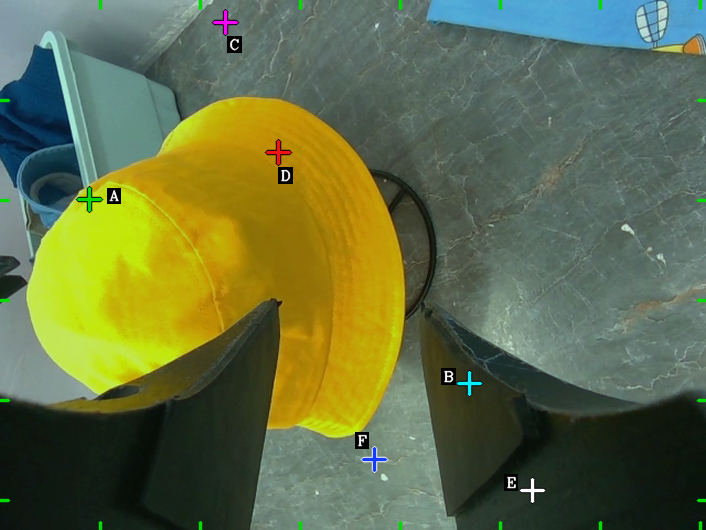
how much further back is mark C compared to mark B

Close to 41.2 cm.

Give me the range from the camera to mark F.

About 39.9 cm from the camera.

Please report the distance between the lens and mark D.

Looks like 25.0 cm.

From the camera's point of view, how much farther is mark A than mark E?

14.2 cm, approximately.

